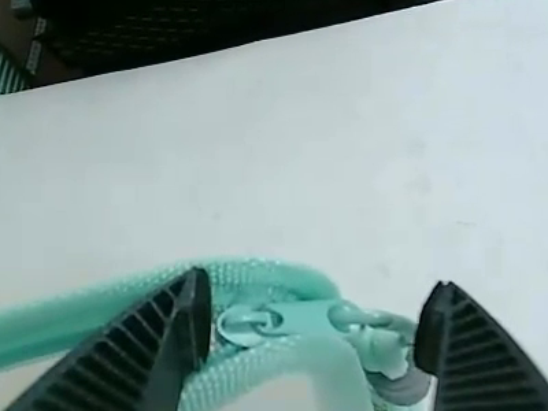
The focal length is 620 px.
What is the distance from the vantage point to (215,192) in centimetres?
33.9

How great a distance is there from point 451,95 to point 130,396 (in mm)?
287

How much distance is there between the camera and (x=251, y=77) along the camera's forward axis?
0.367 m

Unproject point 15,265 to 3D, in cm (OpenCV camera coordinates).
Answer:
(-14.4, 3.3, 34.0)

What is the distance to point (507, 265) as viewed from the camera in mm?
300

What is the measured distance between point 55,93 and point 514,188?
27.5 cm

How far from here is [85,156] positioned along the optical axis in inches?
14.27

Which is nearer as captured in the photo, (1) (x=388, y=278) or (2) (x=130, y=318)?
(2) (x=130, y=318)

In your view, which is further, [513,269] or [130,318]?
[513,269]

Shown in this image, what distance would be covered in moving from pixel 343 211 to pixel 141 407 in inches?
9.28

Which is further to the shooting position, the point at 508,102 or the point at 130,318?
the point at 508,102

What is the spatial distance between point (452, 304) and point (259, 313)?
45 millimetres

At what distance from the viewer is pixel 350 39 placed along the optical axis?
366 millimetres

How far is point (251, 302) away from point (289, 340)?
0.53 inches

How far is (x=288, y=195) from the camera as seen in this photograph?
33.2 cm

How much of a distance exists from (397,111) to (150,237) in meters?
0.153

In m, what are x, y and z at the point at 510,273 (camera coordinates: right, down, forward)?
(0.113, 0.032, 0.299)

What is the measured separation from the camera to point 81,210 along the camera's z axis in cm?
34.8

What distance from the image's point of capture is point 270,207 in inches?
13.02

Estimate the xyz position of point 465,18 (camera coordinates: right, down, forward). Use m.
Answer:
(0.110, -0.108, 0.359)

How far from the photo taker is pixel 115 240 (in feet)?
1.106
